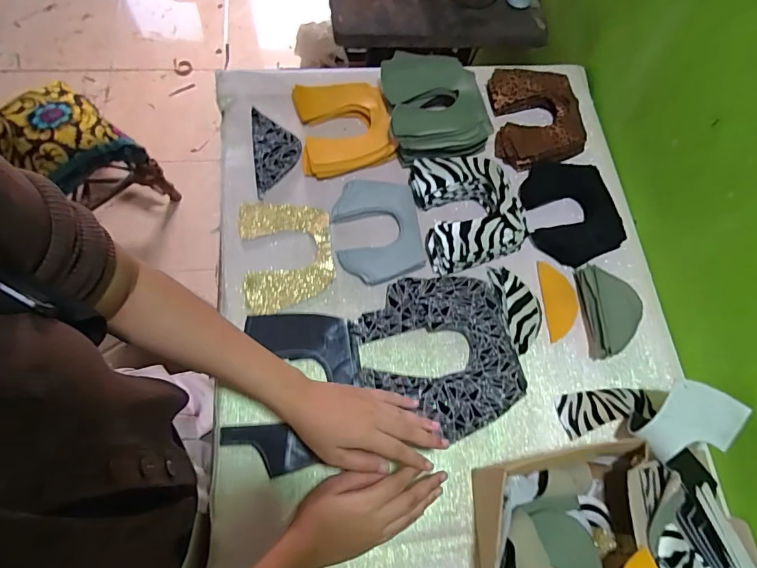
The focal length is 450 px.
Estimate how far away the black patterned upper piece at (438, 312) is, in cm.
55.5
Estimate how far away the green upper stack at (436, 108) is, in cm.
67.4
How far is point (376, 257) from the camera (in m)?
0.61
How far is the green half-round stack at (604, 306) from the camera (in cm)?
58.7
